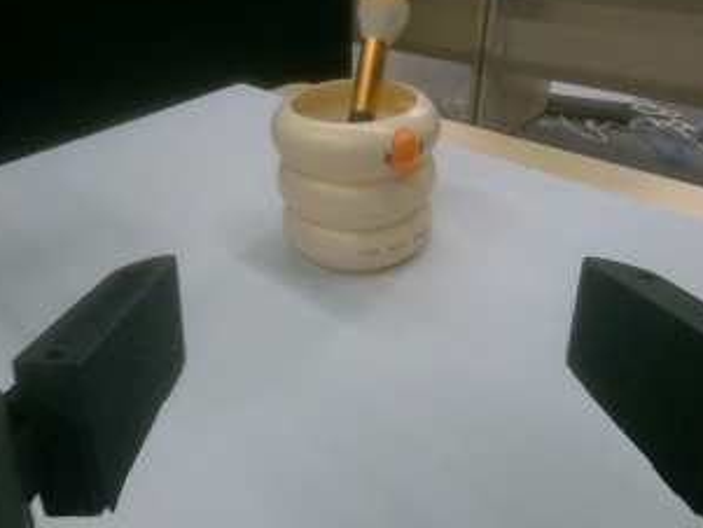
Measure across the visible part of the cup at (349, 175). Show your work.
Physical span ≈ 9.6 cm
Endpoints: (279, 175), (435, 175)
Span in pixels = 435 - 279 = 156 px
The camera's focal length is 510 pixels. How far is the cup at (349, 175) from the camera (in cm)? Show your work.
Depth = focal length × physical span / span in pixels = 510 × 9.6 / 156 = 31.4 cm
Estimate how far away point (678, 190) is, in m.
0.440
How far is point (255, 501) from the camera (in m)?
0.212
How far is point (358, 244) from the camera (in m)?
0.312
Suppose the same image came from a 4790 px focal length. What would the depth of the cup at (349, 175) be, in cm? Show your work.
Depth = focal length × physical span / span in pixels = 4790 × 9.6 / 156 = 294.8 cm
